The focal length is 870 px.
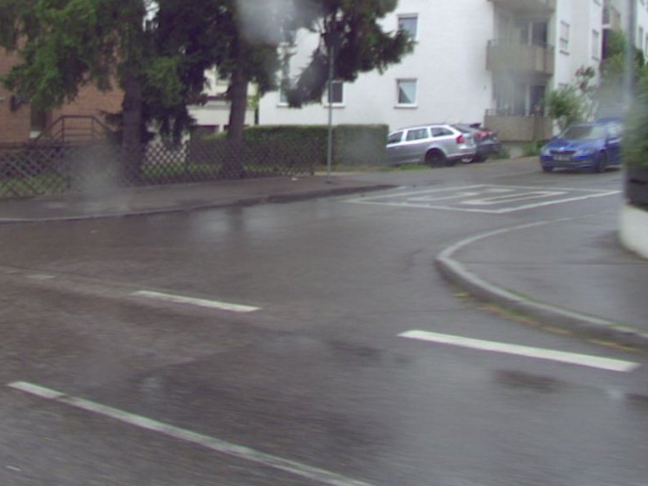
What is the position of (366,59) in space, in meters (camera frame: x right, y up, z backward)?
(1.07, 4.55, -22.18)

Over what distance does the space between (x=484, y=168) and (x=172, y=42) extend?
1294cm

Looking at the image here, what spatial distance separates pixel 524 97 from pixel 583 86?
17.5 feet

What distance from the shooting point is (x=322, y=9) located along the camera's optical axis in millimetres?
22106

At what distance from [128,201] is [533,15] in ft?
88.8

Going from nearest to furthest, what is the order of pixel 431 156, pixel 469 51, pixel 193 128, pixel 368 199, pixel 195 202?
pixel 195 202, pixel 368 199, pixel 193 128, pixel 431 156, pixel 469 51

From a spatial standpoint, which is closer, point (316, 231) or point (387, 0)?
point (316, 231)

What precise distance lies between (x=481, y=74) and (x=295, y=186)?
709 inches

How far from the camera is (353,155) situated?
29135 millimetres

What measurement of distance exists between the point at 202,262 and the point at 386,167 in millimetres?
19516

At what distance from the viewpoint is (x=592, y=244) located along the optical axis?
11.1m

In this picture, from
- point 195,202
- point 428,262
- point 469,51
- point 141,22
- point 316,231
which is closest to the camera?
point 428,262

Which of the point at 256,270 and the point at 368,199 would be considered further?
the point at 368,199

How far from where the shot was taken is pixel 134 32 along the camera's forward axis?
50.9 feet

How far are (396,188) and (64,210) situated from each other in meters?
9.08

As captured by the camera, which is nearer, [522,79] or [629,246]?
[629,246]

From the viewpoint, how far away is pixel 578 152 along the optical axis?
27069mm

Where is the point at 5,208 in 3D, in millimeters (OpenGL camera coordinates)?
(-6078, 577, -15941)

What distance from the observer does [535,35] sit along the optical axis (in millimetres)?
39213

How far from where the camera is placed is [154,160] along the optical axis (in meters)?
18.2

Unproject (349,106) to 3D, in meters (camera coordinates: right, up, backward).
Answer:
(1.09, 5.82, -38.34)

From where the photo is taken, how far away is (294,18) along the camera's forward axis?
18.6 meters

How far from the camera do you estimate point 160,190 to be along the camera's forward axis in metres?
18.2
